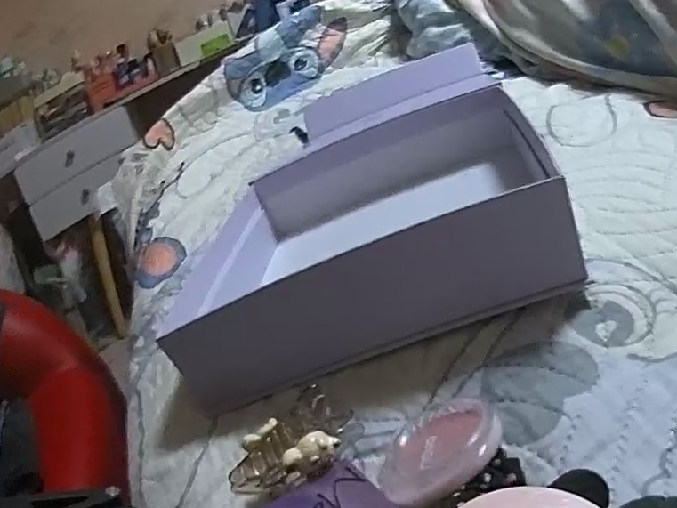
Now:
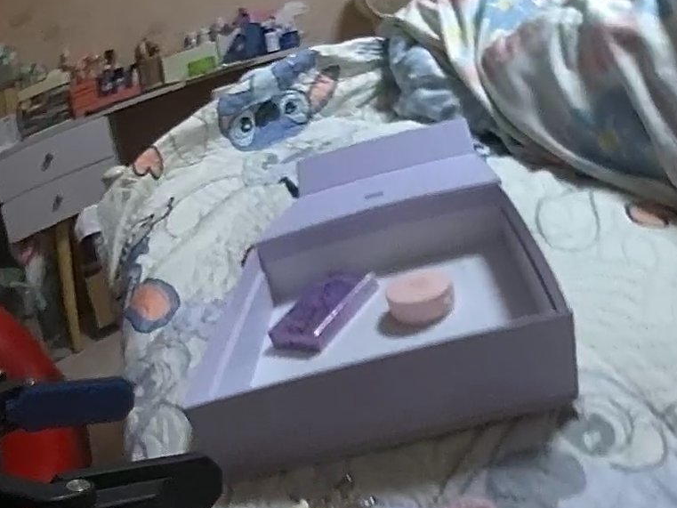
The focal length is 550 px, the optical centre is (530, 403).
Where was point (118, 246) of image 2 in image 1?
[134, 218]
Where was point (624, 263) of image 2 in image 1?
[642, 152]
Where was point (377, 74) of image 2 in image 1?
[386, 21]
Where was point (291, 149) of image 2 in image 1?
[302, 102]
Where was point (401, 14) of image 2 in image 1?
out of view
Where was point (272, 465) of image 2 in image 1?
[255, 391]
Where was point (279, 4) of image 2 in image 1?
out of view
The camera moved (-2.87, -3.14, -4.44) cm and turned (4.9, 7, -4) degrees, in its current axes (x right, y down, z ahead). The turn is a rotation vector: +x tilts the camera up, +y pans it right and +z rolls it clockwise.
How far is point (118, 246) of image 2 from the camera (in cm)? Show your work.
Match in image 1: (134, 218)
Lens distortion: too large to triangulate
Depth ~ 57.9 cm
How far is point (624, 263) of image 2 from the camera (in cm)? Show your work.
Match in image 1: (642, 152)
Lens distortion: too large to triangulate
Depth ~ 42.2 cm
